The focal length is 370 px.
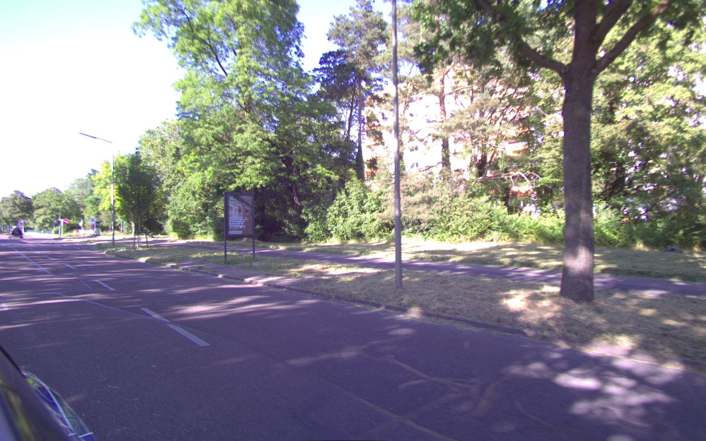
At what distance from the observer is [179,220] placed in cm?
3996

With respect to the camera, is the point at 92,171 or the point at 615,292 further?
the point at 92,171

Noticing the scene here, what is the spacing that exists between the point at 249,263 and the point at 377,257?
5.51m

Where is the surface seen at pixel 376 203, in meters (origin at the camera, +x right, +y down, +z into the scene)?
(2.00, -1.06, 25.35)

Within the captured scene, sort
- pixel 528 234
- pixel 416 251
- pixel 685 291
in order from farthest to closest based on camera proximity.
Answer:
pixel 528 234 > pixel 416 251 > pixel 685 291

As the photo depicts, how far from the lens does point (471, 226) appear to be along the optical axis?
20784 millimetres

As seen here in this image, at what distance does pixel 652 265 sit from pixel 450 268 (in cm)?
588

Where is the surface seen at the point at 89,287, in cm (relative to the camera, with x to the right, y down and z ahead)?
(-658, 170, 936)

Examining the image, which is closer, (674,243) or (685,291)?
(685,291)

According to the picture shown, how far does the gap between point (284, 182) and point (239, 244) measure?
19.4 feet

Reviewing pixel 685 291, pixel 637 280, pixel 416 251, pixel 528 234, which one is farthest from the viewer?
pixel 528 234

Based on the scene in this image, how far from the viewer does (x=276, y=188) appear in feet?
107

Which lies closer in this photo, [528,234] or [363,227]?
[528,234]

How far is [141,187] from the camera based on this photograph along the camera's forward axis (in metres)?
24.6

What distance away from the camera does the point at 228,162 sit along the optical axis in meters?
30.1

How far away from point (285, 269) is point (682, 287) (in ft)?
35.5

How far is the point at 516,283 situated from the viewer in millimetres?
8674

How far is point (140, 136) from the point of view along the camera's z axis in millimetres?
63873

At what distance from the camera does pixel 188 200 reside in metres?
33.4

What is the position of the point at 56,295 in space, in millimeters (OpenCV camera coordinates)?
(-6432, 1641, 8111)

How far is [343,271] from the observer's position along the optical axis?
12.2m

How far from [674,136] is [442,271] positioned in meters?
14.4

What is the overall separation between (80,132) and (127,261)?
1641cm
